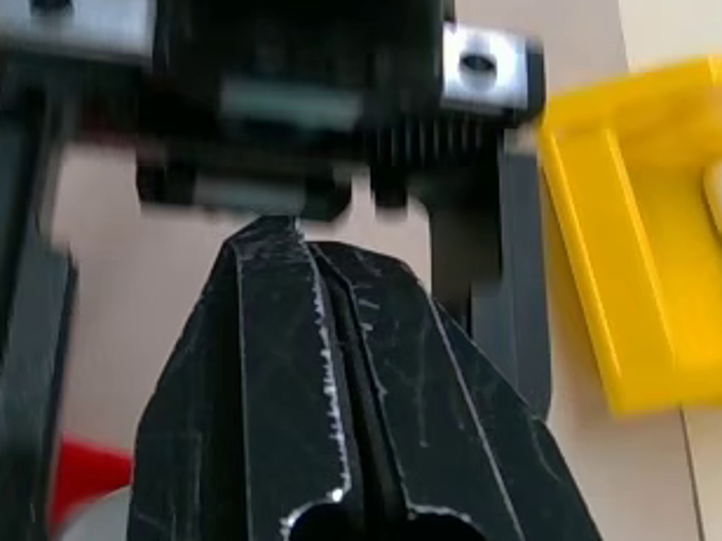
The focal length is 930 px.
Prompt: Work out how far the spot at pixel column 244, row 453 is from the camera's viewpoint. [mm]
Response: 62

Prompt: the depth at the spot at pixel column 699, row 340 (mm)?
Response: 375

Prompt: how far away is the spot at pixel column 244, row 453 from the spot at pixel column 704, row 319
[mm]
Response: 348

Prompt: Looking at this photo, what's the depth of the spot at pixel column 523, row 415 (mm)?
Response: 71

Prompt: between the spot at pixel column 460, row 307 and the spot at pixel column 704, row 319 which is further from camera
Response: spot at pixel column 704, row 319

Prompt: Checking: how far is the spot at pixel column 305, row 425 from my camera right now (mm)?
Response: 63

